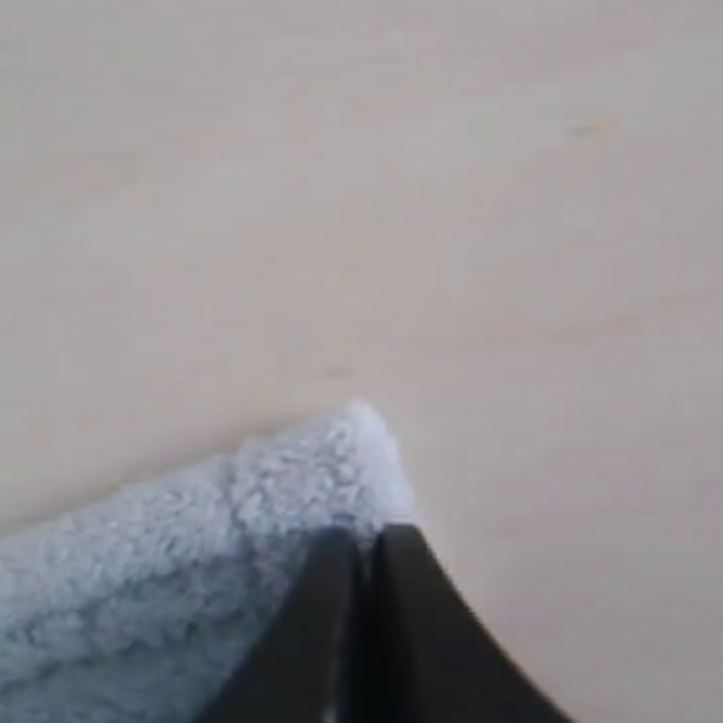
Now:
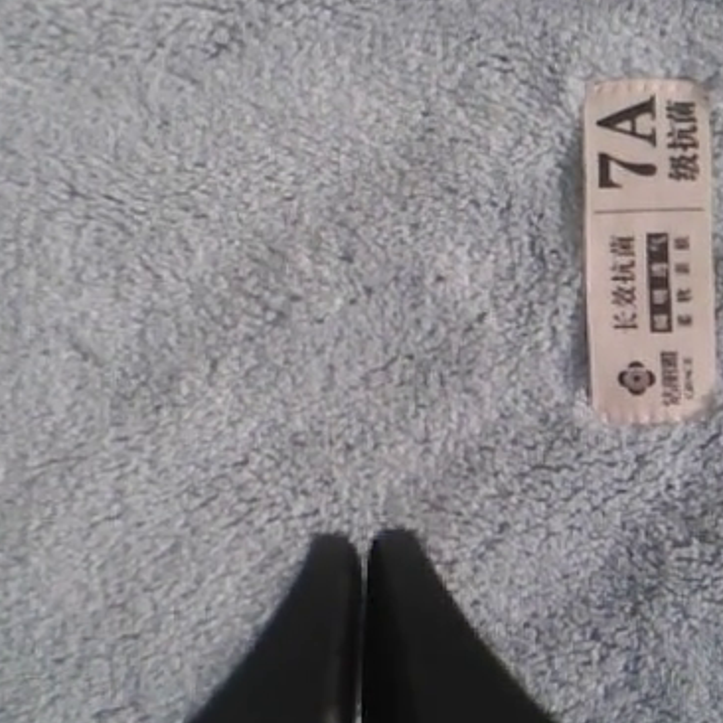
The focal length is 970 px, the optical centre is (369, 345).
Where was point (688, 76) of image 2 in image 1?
out of view
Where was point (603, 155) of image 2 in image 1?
out of view
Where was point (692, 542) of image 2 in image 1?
out of view
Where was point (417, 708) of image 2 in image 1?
on the gripper
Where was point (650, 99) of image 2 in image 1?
out of view
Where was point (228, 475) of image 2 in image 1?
out of view
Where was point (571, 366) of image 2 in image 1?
out of view
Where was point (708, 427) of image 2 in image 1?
out of view
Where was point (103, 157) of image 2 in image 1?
out of view
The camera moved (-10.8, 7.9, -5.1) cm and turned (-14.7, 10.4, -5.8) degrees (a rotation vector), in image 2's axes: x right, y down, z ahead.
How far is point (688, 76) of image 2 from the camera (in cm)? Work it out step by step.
Match in image 1: out of view, so can't triangulate
Depth: about 16.6 cm
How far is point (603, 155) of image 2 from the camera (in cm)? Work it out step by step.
Match in image 1: out of view, so can't triangulate
Depth: about 16.6 cm
